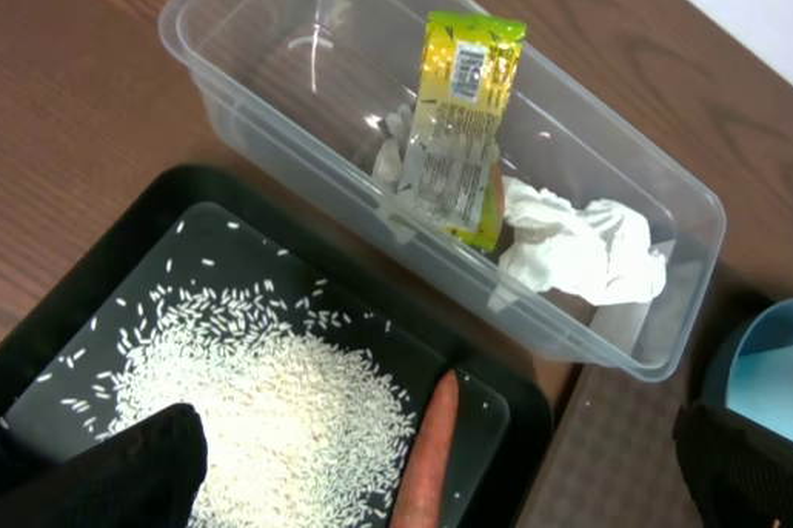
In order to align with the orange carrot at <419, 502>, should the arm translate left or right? left
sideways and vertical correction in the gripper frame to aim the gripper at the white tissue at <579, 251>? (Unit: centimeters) right 9 cm / down 7 cm
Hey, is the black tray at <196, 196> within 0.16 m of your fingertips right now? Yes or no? no
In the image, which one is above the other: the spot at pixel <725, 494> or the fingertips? the fingertips
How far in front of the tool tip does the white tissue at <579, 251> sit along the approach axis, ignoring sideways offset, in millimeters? around 216 mm
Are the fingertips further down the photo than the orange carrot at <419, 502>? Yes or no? no
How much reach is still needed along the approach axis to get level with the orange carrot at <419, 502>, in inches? around 5 in
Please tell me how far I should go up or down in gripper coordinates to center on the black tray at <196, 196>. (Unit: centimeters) down 3 cm
